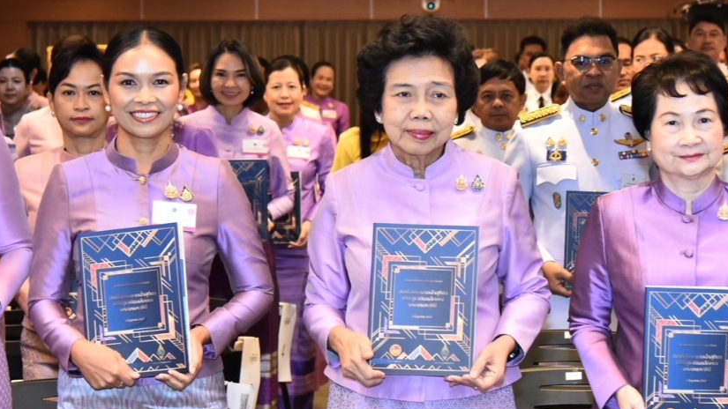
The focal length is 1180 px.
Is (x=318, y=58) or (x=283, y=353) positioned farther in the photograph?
(x=318, y=58)

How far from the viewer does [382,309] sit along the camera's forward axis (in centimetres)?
257

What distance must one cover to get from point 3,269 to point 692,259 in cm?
169

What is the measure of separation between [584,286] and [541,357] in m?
0.89

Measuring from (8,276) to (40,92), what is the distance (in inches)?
278

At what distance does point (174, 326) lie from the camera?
2739 millimetres

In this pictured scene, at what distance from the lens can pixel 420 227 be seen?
2581mm

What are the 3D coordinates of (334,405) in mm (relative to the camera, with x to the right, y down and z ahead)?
(-68, 468, 2740)

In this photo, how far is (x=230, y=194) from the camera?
2.99 metres

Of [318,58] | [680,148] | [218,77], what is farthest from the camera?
[318,58]

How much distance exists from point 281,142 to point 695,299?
12.5 feet

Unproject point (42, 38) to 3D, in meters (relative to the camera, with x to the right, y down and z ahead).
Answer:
(-4.13, -2.14, 15.39)

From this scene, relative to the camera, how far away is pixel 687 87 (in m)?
2.62

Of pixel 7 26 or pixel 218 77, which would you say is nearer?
pixel 218 77

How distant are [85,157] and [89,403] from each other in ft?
1.98

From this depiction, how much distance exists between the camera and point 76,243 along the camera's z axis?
9.30 feet

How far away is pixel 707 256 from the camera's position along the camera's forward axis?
8.50 ft

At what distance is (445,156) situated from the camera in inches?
108

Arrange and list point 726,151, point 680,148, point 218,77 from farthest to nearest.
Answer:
point 218,77 → point 726,151 → point 680,148

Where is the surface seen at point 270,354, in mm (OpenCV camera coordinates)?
(-412, 664, 5203)

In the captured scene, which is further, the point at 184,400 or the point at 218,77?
the point at 218,77

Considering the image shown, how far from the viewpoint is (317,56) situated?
49.1 ft

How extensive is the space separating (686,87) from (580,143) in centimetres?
188
